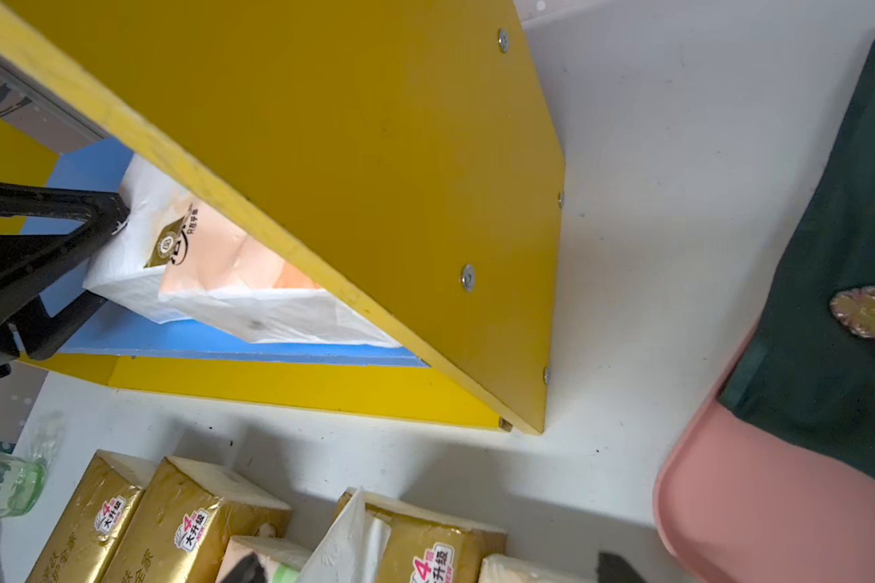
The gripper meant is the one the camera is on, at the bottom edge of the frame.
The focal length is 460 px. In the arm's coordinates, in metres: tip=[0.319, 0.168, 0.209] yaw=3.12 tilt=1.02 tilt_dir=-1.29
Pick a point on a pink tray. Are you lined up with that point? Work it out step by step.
Pink tray: at (772, 519)
Spot straight below the gripper: (566, 579)
Offset right in the image ≈ 0.093 m
Offset up in the image ≈ 0.024 m
Image right, in the arm's axes = (cos(yaw), sin(yaw)) = (cos(3.12), sin(3.12)) = (-1.000, 0.022)
Image up, in the arm's axes = (-sin(yaw), cos(yaw)) = (-0.022, -1.000)
Move = offset right × image right + offset up × image up = 0.093 × (-1.000, 0.022) + 0.024 × (-0.022, -1.000) = (-0.094, -0.022) m
Goal = tip + move = (0.319, 0.168) + (-0.094, -0.022) = (0.225, 0.146) m
Distance to move = √((-0.094)² + (-0.022)²) = 0.097 m
Lined up (within 0.02 m)? 0.097 ≥ 0.02, so no
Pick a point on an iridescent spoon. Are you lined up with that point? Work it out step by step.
Iridescent spoon: at (871, 312)
Spot straight below the gripper: (566, 579)
Offset right in the image ≈ 0.157 m
Offset up in the image ≈ 0.109 m
Image right, in the arm's axes = (cos(yaw), sin(yaw)) = (cos(3.12), sin(3.12)) = (-1.000, 0.022)
Image up, in the arm's axes = (-sin(yaw), cos(yaw)) = (-0.022, -1.000)
Move = offset right × image right + offset up × image up = 0.157 × (-1.000, 0.022) + 0.109 × (-0.022, -1.000) = (-0.159, -0.106) m
Goal = tip + move = (0.319, 0.168) + (-0.159, -0.106) = (0.160, 0.062) m
Distance to move = √((-0.159)² + (-0.106)²) = 0.191 m
Lined up (within 0.02 m)? 0.191 ≥ 0.02, so no
